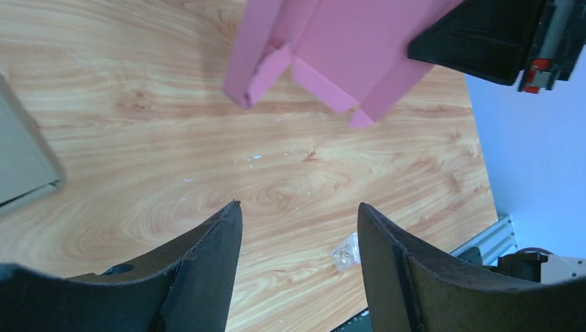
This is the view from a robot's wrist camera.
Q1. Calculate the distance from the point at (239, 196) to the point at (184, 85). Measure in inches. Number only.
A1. 4.8

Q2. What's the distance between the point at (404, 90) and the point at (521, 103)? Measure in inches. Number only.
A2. 23.1

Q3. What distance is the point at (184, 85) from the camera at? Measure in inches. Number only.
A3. 12.1

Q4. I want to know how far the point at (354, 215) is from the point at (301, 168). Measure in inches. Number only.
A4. 4.1

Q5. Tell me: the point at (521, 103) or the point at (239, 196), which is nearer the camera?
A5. point at (239, 196)

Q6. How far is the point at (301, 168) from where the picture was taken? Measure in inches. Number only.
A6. 14.8

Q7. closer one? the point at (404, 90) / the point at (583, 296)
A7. point at (583, 296)

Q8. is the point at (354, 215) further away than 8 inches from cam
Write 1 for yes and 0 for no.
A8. 1

